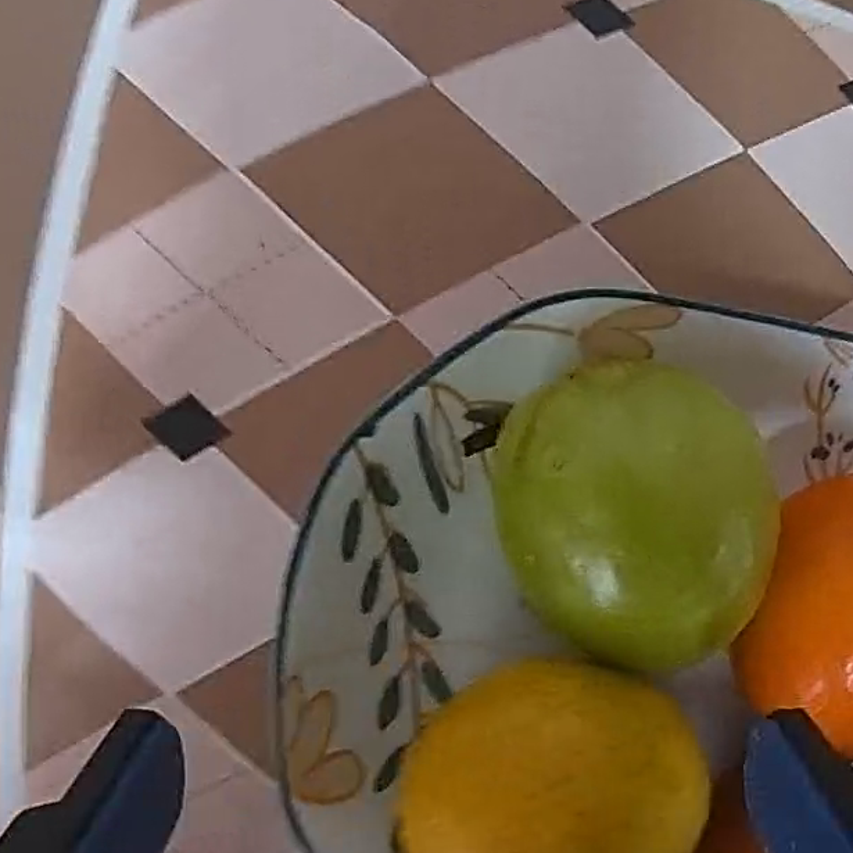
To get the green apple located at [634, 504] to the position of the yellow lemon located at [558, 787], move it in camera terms 1.3 cm left, 4.7 cm down and 0.5 cm back.
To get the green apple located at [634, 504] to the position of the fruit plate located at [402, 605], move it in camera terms 4.1 cm left, 2.2 cm down and 4.0 cm forward.
